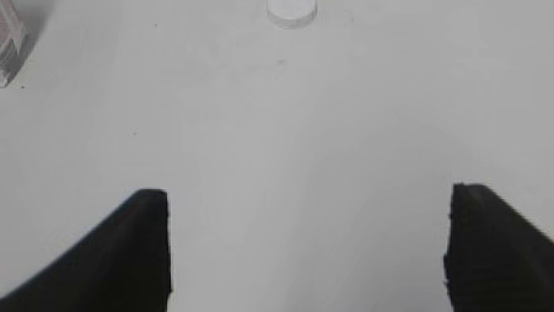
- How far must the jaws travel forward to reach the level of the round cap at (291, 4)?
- approx. 0.383 metres
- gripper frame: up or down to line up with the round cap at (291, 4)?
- down
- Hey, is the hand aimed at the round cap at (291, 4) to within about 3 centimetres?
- no
